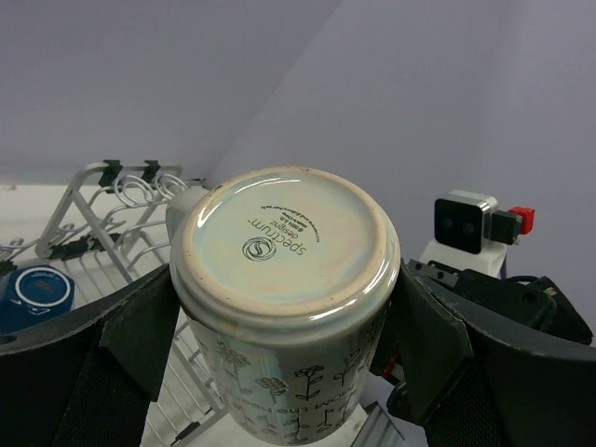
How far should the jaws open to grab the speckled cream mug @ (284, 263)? About 7.2 cm.
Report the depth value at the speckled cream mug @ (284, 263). Maybe 11.8 cm.
